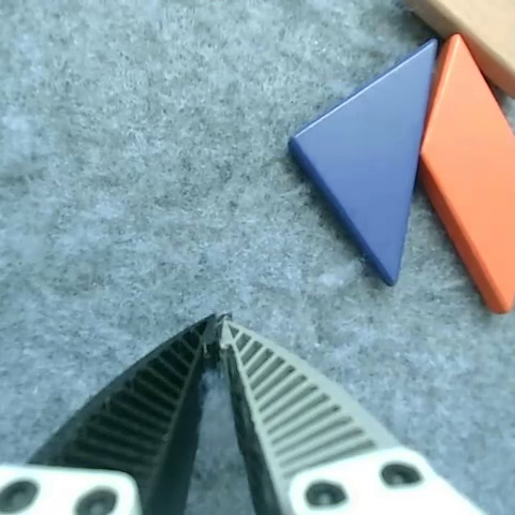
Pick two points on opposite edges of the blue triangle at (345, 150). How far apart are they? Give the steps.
Real span ≈ 3.4 cm
Opposite edges: (289, 140), (418, 163)
Span in the image = √((418 − 289)² + (163 − 140)²) = 131 px
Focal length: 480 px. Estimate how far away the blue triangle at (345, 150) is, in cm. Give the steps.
Distance = focal length × real span ÷ span in the image = 480 × 3.4 ÷ 131 = 12.5 cm
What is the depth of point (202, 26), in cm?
13.3
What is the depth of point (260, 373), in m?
0.101
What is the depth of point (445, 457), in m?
0.132
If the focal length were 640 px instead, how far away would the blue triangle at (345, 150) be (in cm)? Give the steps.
Distance = focal length × real span ÷ span in the image = 640 × 3.4 ÷ 131 = 16.6 cm
